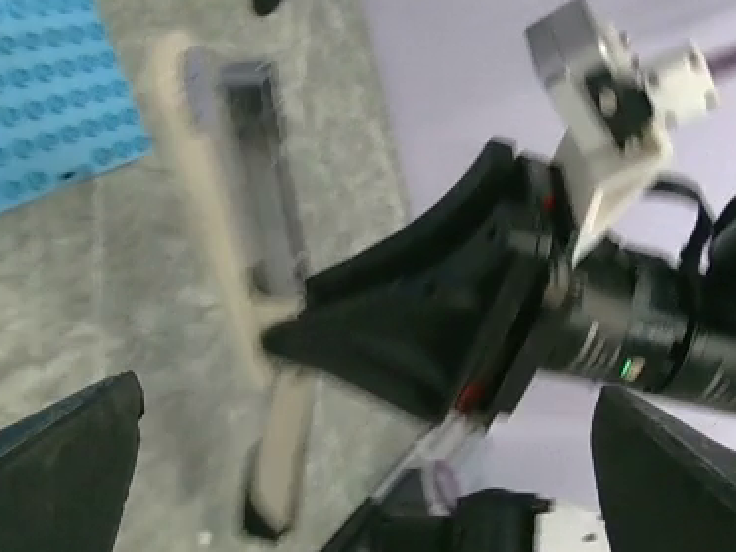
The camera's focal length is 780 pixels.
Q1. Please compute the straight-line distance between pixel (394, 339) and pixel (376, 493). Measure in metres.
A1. Approximately 0.397 metres.

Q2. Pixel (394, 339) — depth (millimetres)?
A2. About 298 millimetres.

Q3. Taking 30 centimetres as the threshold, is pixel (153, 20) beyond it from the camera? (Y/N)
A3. Y

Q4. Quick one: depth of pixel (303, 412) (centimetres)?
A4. Close to 35.5 centimetres.

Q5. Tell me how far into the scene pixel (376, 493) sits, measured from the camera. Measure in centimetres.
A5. The depth is 66.0 centimetres.

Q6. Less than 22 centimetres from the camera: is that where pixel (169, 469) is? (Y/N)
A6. N

